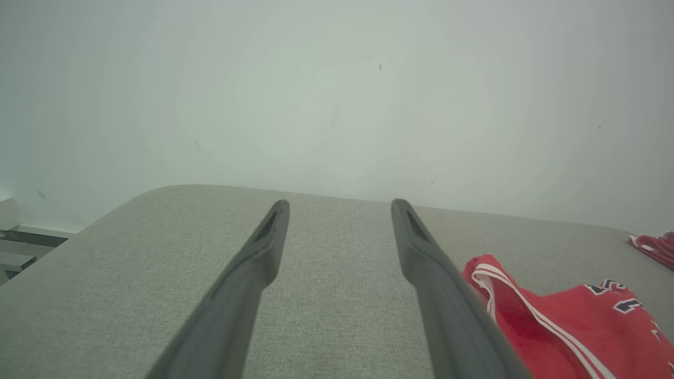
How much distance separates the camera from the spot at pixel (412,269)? 83 millimetres
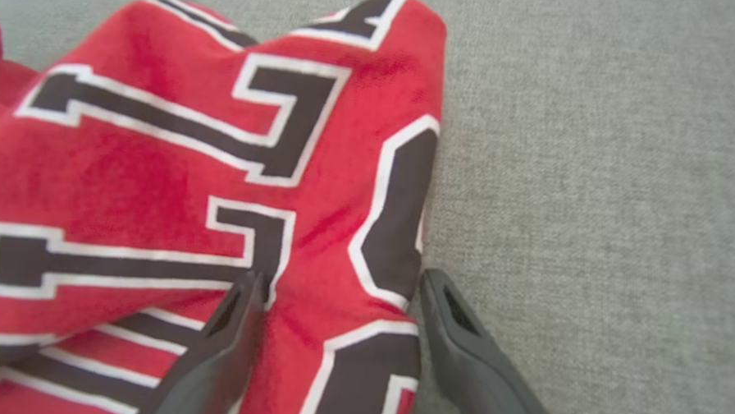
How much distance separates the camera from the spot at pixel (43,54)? 197 millimetres
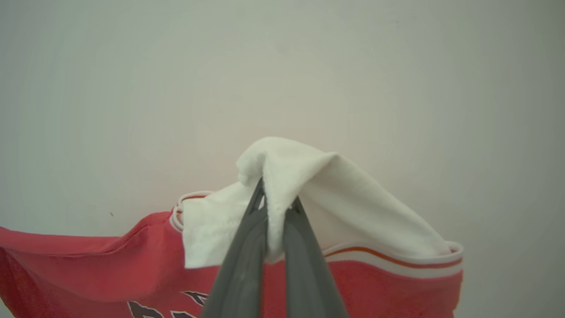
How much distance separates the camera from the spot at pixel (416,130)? 217 millimetres
